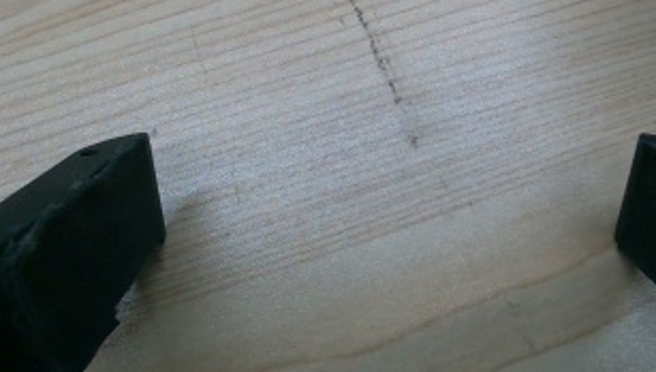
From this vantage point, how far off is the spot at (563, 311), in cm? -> It's 9 centimeters away.
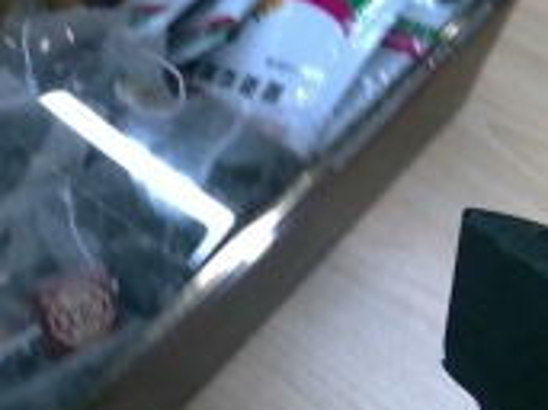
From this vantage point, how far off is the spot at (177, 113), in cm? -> It's 20 centimeters away.
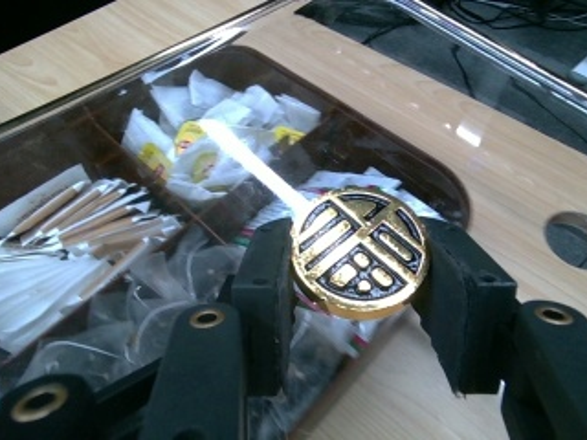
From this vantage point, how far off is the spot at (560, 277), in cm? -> It's 26 centimeters away.
